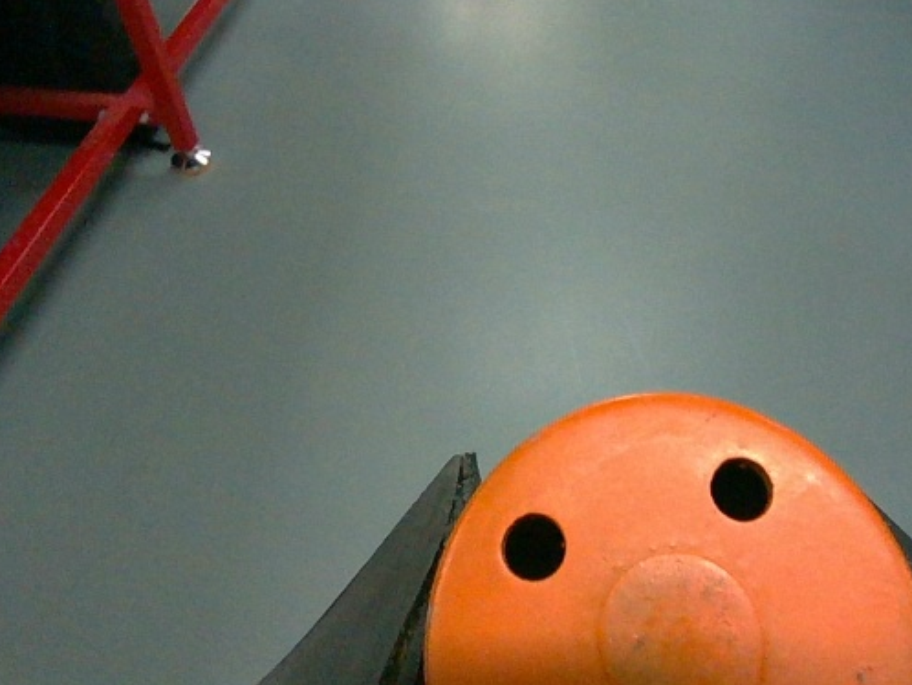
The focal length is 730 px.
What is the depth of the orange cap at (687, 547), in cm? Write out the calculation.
Actual span ≈ 4.3 cm
Endpoints: (445, 547), (900, 547)
Apparent span = 900 − 445 = 455 px
Depth = focal length × actual span ÷ apparent span = 730 × 4.3 ÷ 455 = 6.9 cm
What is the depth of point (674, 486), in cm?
6.8
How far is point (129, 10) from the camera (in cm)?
129.3
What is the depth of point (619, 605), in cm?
6.4
